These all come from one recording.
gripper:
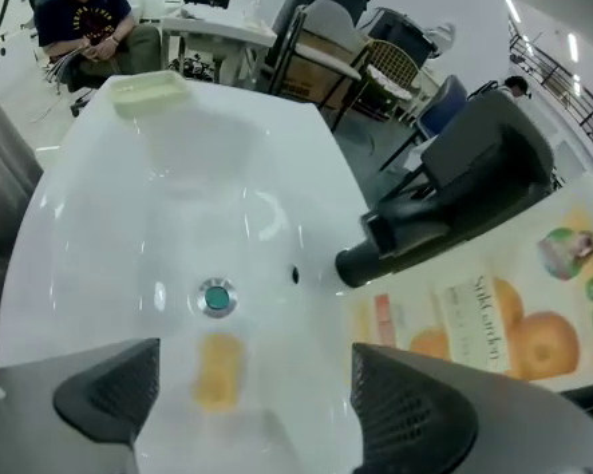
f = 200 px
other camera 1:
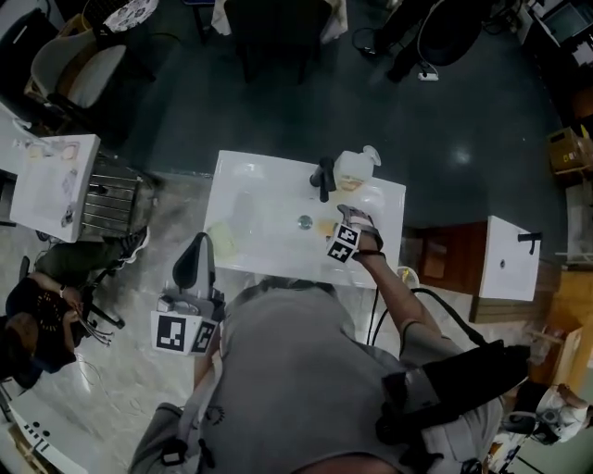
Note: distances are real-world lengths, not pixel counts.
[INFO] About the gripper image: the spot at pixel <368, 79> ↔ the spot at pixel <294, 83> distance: 0.57m
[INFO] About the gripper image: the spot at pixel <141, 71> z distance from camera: 0.61m
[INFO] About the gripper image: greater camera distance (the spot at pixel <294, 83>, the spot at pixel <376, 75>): the spot at pixel <294, 83>
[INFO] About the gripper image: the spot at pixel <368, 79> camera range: 1.16m
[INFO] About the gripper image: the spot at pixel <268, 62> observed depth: 1.32m
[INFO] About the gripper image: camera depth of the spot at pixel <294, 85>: 1.40m
